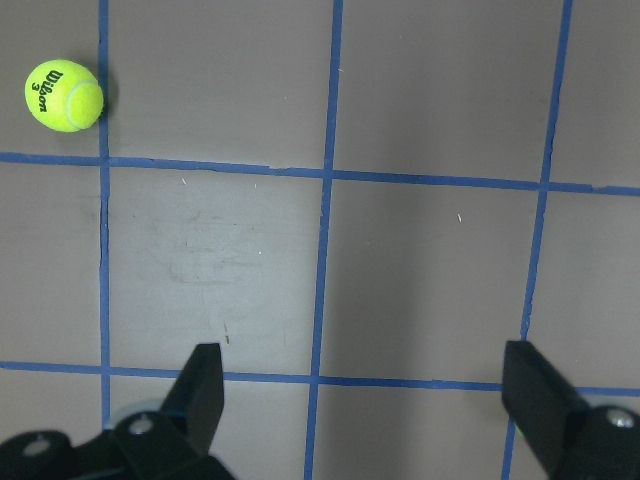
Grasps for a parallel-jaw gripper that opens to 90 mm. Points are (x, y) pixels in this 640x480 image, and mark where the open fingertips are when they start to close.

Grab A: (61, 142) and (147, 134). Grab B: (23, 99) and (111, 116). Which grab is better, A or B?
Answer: B

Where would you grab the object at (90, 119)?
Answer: [[59, 141], [78, 53]]

